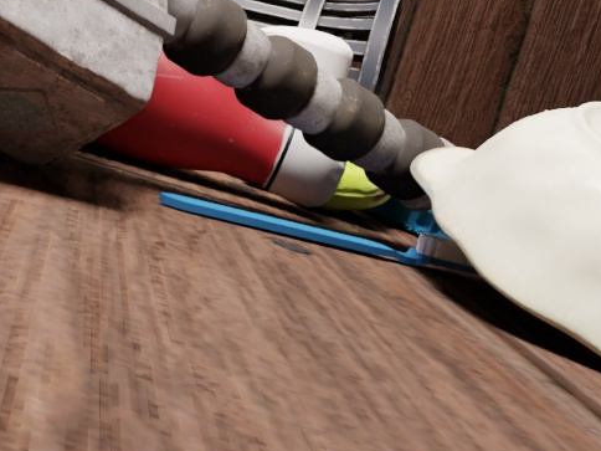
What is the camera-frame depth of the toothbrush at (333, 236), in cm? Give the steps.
Edge pixels: (159, 197), (470, 272)
True size across the view ≈ 14.4 cm
Size in the image = √((470 − 159)² + (272 − 197)²) = 320 px
Focal length ≈ 1140 px
Distance from the camera = focal length × true size / size in the image = 1140 × 14.4 / 320 = 51.3 cm
